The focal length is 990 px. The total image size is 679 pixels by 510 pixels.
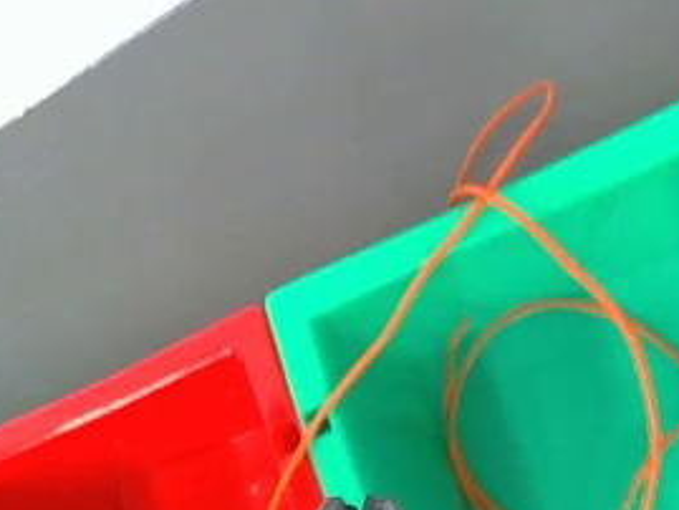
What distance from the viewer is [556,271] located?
268mm

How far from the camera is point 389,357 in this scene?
273 mm

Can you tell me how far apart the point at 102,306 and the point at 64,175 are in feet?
0.19

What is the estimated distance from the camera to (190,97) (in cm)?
37.4

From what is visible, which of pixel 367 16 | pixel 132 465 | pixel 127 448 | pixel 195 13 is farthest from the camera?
pixel 195 13

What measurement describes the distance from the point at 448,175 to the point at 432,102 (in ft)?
0.09

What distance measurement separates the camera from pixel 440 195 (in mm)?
323

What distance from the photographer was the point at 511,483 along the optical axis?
0.947 feet

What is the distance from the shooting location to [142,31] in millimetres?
391

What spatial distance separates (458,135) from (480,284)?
0.08 m

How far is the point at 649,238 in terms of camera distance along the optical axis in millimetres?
264

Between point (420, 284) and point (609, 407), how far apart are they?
0.276ft

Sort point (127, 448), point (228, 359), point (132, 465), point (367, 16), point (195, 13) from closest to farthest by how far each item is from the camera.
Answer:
point (228, 359)
point (127, 448)
point (132, 465)
point (367, 16)
point (195, 13)

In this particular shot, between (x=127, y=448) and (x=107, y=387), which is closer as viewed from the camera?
(x=107, y=387)

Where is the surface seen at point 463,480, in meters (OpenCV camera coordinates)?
(0.037, 0.068, 0.292)

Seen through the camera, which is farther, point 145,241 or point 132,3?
point 132,3

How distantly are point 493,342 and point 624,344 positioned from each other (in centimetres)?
4.0

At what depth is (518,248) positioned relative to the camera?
0.787ft

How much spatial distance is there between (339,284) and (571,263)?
2.32 inches

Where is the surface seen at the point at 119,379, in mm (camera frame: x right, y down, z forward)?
(-58, 34, 264)

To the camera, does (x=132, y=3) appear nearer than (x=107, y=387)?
No

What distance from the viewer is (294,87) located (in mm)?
356

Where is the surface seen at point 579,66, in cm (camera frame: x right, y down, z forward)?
(7.4, -5.7, 31.2)
